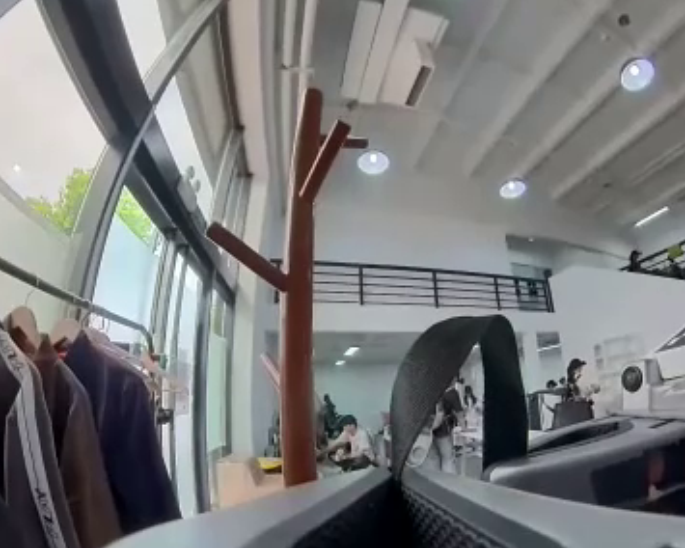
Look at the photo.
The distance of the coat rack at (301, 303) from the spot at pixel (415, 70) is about 3.8 metres.
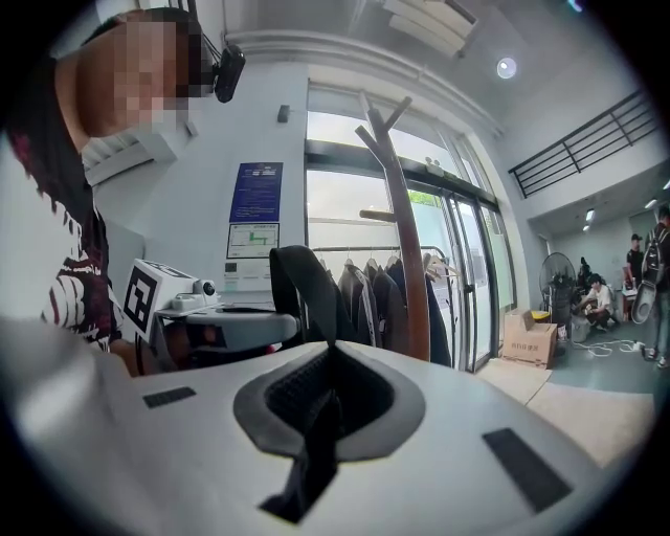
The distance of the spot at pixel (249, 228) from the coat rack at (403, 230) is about 0.8 metres.
